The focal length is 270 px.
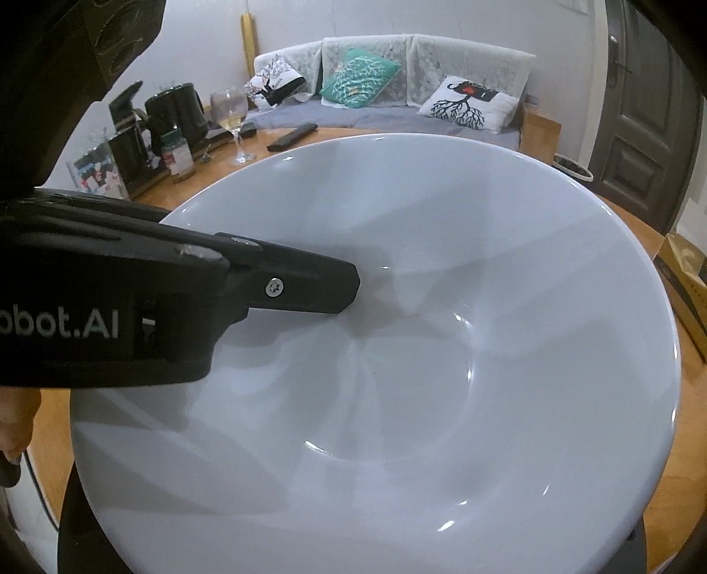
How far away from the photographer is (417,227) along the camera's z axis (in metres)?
0.101

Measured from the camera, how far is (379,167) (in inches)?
3.60

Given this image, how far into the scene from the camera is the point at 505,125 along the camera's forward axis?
3.038 ft

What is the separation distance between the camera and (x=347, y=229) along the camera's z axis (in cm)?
10.5

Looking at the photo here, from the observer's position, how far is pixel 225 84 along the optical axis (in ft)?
4.645

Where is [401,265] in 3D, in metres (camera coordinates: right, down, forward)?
(0.020, -0.015, 0.111)

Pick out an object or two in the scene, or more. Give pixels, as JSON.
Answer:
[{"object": "bowl", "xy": [420, 353]}]

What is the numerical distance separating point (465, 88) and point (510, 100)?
0.740ft

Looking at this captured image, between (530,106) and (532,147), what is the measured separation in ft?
1.556

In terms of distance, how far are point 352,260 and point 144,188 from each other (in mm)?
528

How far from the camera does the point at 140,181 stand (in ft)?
1.230

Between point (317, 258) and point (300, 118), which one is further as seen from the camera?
point (300, 118)

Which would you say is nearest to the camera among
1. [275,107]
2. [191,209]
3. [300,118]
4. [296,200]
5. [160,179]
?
[191,209]

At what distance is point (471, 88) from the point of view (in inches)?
35.90

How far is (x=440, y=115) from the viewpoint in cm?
97.3

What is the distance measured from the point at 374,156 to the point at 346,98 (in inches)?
60.71

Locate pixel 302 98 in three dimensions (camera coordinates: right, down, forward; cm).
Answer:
(-33.2, -134.1, 141.2)

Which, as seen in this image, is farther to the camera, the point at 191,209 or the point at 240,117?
the point at 240,117
